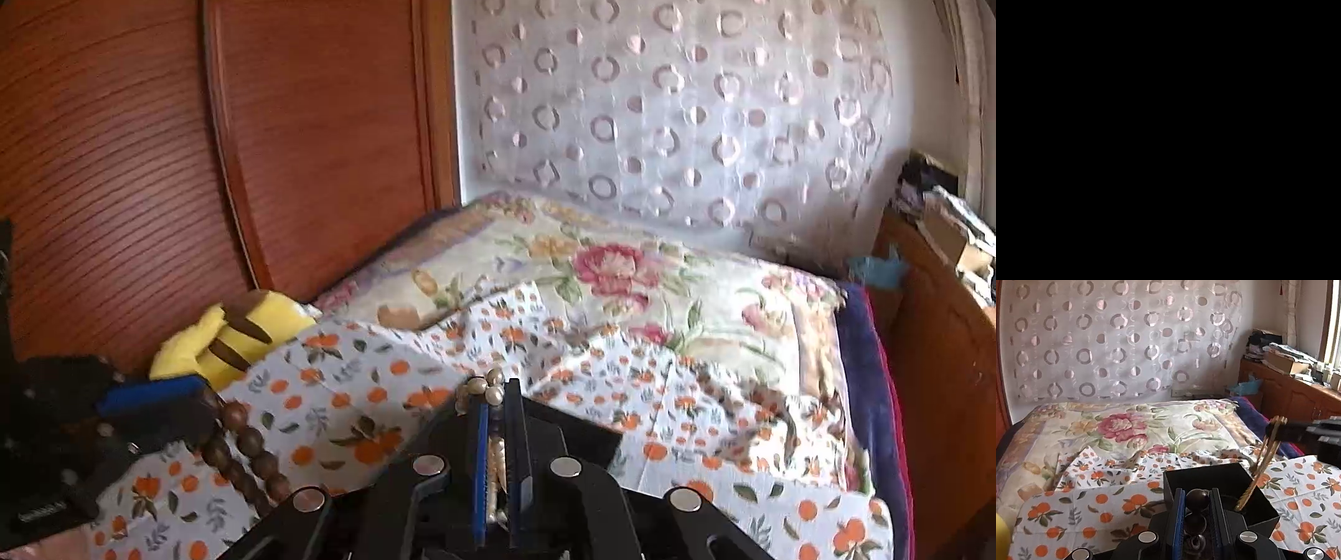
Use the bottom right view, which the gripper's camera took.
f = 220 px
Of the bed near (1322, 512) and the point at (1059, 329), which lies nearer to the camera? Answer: bed near (1322, 512)
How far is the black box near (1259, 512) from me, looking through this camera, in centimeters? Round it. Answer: 27
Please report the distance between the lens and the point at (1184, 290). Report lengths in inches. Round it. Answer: 71
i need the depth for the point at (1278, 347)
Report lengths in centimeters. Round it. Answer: 168
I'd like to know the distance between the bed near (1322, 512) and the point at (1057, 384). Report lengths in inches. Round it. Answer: 86
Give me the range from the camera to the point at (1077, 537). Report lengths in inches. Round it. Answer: 10
